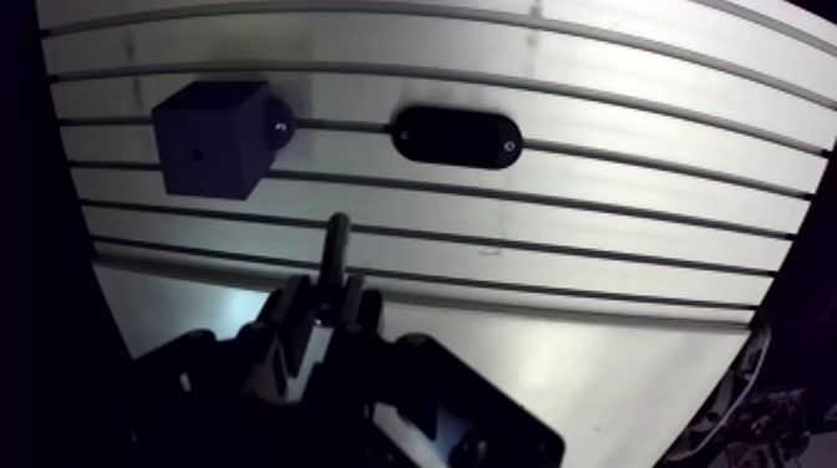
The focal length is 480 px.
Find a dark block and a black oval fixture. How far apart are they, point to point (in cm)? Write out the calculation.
Dark block: pixel (222, 122), depth ≈ 31.2 cm
Black oval fixture: pixel (451, 137), depth ≈ 36.3 cm
Difference in the image plane ≈ 16.5 cm
Depth difference = 36.3 − 31.2 = 5.1 cm
Total distance = √(difference in the image plane² + depth difference²) = √(16.5² + 5.1²) = 17.3 cm
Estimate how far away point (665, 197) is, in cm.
38.7
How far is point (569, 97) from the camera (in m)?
0.349
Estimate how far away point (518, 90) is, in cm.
35.0
